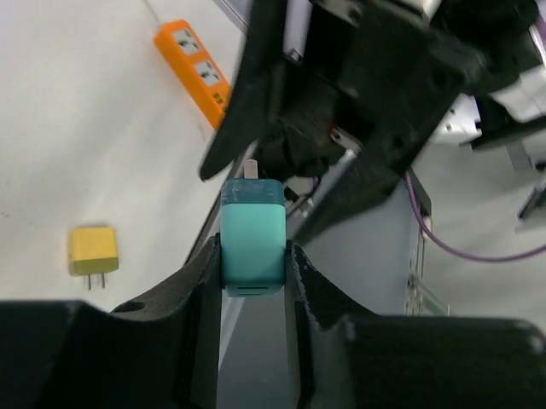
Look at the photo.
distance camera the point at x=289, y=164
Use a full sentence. The point at x=289, y=164 lies at roughly 0.481 metres from the camera.
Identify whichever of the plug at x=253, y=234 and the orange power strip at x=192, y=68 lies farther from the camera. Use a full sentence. In this photo, of the plug at x=253, y=234 and the orange power strip at x=192, y=68, the more distant one is the orange power strip.
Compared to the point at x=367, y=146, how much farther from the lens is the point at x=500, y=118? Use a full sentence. Along the viewing axis, the point at x=500, y=118 lies beyond the point at x=367, y=146 by 0.270 metres.
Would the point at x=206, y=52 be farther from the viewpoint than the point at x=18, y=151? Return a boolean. True
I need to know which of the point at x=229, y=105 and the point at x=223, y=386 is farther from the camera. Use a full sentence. Given the point at x=229, y=105 and the point at x=223, y=386, the farther one from the lens is the point at x=223, y=386.
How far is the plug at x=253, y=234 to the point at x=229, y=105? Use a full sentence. The distance from the plug at x=253, y=234 to the point at x=229, y=105 is 0.094 metres.
